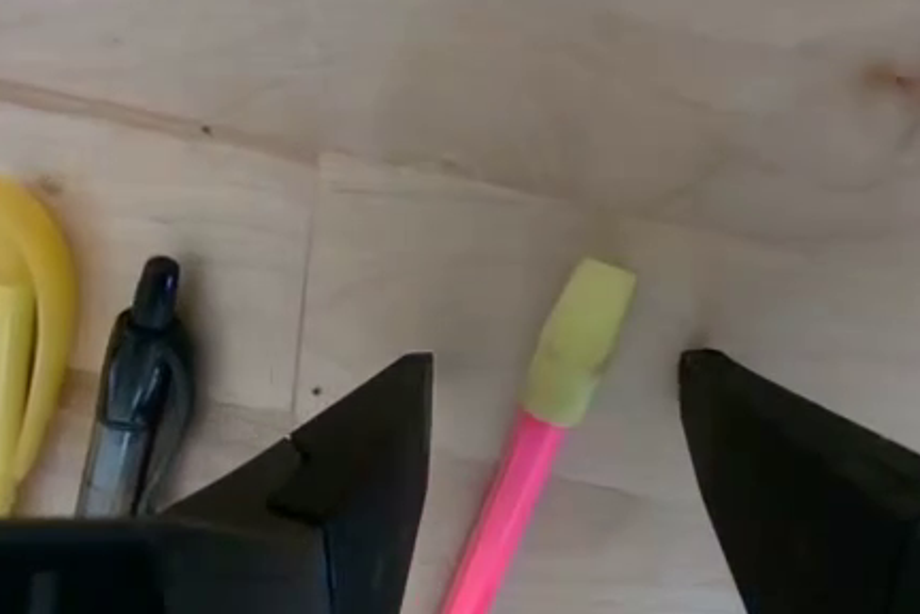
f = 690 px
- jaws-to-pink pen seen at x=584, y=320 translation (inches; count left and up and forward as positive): -0.1, +0.6, -0.4
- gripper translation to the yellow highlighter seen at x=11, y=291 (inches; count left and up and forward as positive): +3.2, +0.6, -0.2
